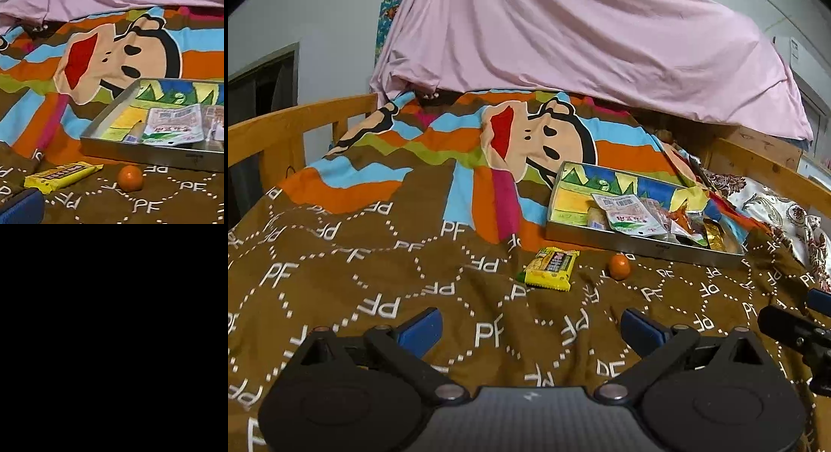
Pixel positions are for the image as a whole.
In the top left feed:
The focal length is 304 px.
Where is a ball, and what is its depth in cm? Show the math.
Pixel: (130, 177)
Edge pixels: (130, 164), (130, 192)
Span in pixels = 192 - 164 = 28 px
Real span ~ 3.5 cm
Distance from the camera = focal length * real span / span in pixels = 304 * 3.5 / 28 = 38.0 cm
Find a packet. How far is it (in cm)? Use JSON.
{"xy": [62, 176], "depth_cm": 36.9}
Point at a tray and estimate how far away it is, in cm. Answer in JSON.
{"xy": [199, 158], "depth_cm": 39.4}
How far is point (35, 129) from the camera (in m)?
0.501
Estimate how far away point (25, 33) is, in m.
0.928
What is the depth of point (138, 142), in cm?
44.1
